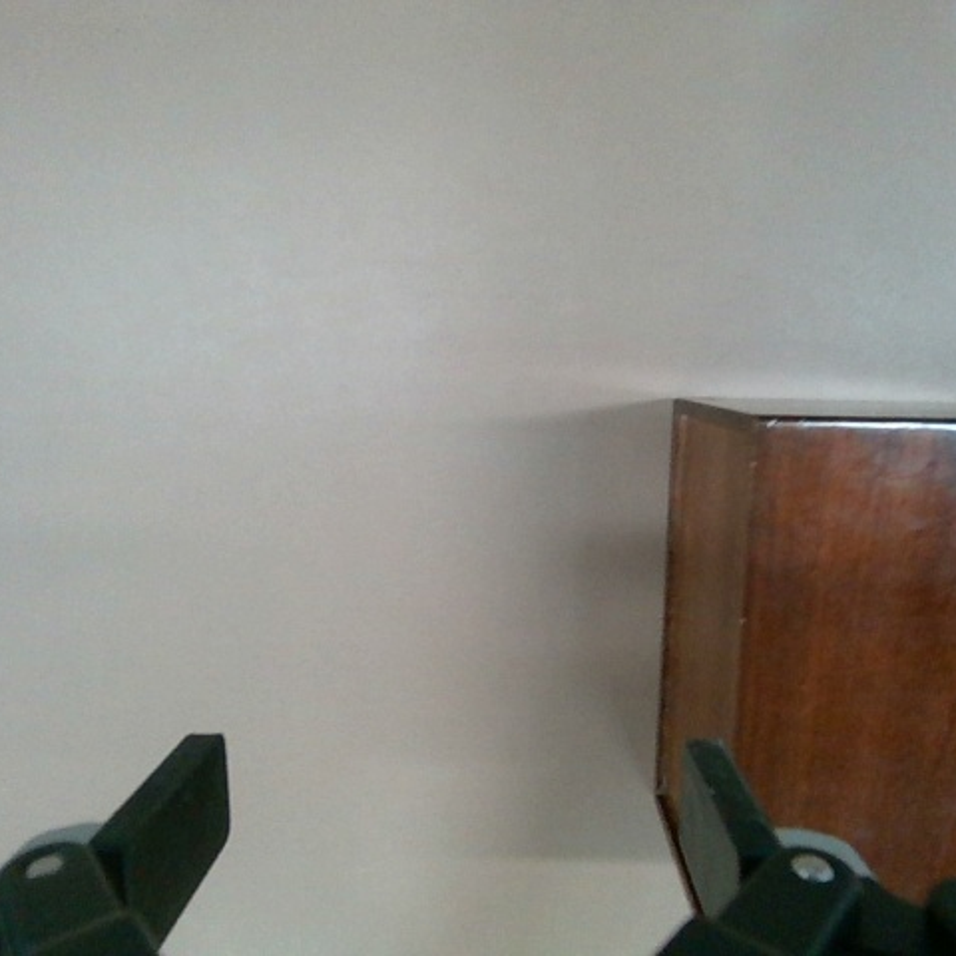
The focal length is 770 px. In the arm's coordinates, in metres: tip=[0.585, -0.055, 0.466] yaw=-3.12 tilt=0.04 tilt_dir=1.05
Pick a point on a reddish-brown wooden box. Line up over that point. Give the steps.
Reddish-brown wooden box: pixel (901, 608)
Spot straight below the gripper: (501, 493)
Offset right in the picture ≈ 0.225 m
Offset up in the picture ≈ -0.041 m
Picture right, in the arm's axes = (cos(yaw), sin(yaw)) = (cos(-3.12), sin(-3.12)) = (-1.000, -0.022)
Picture up, in the arm's axes = (-sin(yaw), cos(yaw)) = (0.022, -1.000)
Move = offset right × picture right + offset up × picture up = 0.225 × (-1.000, -0.022) + (-0.041) × (0.022, -1.000) = (-0.226, 0.036) m
Target = tip + move = (0.585, -0.055) + (-0.226, 0.036) = (0.359, -0.019) m
Length of the move = √((-0.226)² + 0.036²) = 0.229 m
Lined up already (within 0.02 m)? 0.229 ≥ 0.02, so no
